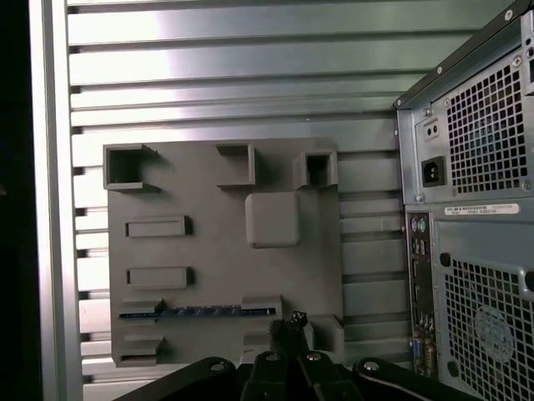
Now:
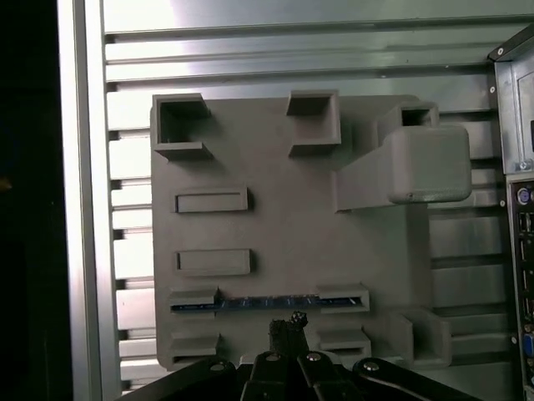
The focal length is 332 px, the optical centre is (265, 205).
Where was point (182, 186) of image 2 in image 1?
[132, 215]
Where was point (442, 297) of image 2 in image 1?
[352, 308]
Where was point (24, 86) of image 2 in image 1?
[19, 99]
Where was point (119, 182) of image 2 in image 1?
[84, 209]
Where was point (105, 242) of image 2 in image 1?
[70, 261]
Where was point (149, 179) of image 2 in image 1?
[107, 208]
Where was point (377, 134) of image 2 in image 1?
[295, 171]
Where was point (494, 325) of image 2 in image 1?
[397, 331]
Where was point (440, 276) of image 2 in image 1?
[350, 289]
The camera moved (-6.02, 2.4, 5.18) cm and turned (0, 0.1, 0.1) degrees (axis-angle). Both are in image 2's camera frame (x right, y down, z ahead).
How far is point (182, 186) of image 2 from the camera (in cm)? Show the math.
Same point in image 1: (132, 215)
Lens distortion: small
Corrected for the turn = (132, 215) rotated by (0, -0.1, -0.1) degrees = (131, 215)
Disparity in x = 131 - 182 = -51 px
Pixels from centre = 131 - 265 = -134 px
Depth = (focal length * move right - pixels from centre * move ahead) / disparity = (332 * (-6.02) - (-134) * 5.18) / (-51) = (-1998.64 - (-694.12)) / (-51) = -1304.52 / (-51) = 25.6 cm
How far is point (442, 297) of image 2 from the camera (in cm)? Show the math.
Same point in image 1: (352, 308)
Lens distortion: small
Corrected for the turn = (352, 308) rotated by (0, -0.1, -0.1) degrees = (352, 308)
Disparity in x = 352 - 442 = -90 px
Pixels from centre = 352 - 265 = 87 px
Depth = (focal length * move right - pixels from centre * move ahead) / disparity = (332 * (-6.02) - 87 * 5.18) / (-90) = (-1998.64 - 450.66) / (-90) = -2449.3 / (-90) = 27.2 cm
